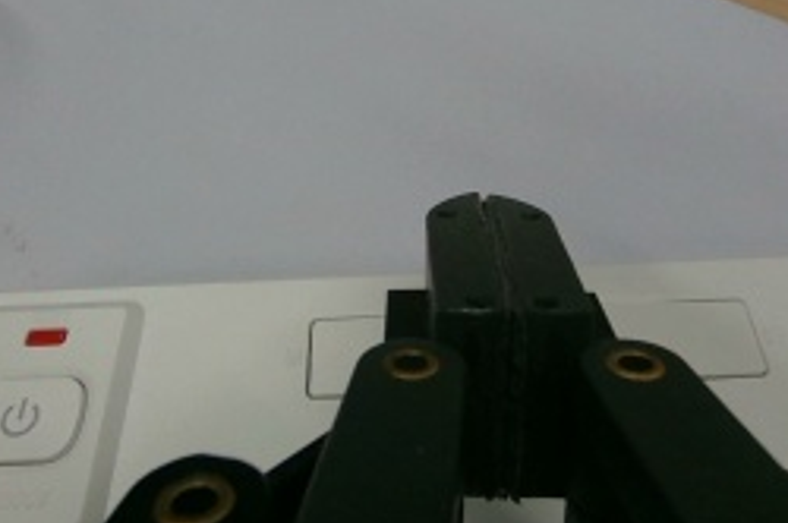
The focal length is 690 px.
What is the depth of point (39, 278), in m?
0.150
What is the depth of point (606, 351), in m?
0.073
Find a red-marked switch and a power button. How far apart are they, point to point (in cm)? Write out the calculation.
Red-marked switch: pixel (42, 338), depth ≈ 11.3 cm
Power button: pixel (23, 414), depth ≈ 10.5 cm
Difference in the image plane ≈ 1.0 cm
Depth difference = 11.3 − 10.5 = 0.8 cm
Total distance = √(difference in the image plane² + depth difference²) = √(1.0² + 0.8²) = 1.3 cm
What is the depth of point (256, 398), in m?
0.107
